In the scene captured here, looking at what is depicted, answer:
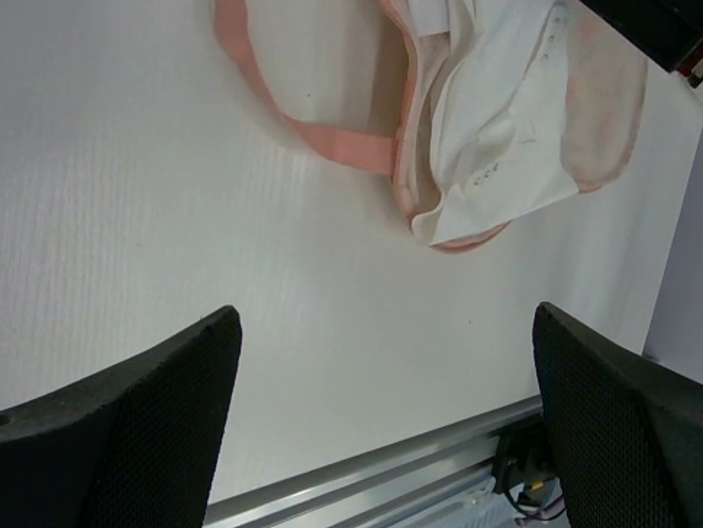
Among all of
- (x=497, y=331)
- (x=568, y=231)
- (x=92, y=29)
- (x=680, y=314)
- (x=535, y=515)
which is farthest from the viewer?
(x=680, y=314)

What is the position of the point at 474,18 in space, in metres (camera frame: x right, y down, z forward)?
(0.070, -0.140, 0.314)

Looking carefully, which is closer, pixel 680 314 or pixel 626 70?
pixel 626 70

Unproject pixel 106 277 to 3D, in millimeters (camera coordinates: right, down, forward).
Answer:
(-109, 6, 260)

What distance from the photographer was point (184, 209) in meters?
0.274

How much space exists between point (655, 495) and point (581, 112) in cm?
45.4

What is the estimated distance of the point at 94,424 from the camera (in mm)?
80

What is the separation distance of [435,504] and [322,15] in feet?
1.324

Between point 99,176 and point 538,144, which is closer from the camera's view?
point 99,176

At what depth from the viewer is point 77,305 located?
0.255m

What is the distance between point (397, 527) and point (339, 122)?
0.330 meters

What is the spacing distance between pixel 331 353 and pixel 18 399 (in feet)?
0.562

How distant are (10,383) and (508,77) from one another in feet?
1.029

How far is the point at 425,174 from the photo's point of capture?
334 millimetres

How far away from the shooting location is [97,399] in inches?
3.53

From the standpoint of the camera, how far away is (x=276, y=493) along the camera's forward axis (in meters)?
0.367

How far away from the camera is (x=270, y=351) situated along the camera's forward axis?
0.331 meters

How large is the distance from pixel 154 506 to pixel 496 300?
0.405 m

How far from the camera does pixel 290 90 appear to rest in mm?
291

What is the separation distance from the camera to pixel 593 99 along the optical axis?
1.567 feet

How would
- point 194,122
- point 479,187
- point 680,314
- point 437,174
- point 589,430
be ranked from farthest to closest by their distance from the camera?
point 680,314
point 479,187
point 437,174
point 194,122
point 589,430

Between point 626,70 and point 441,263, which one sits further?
point 626,70

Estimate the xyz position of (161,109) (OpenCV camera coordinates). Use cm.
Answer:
(-8.4, -6.8, 25.4)
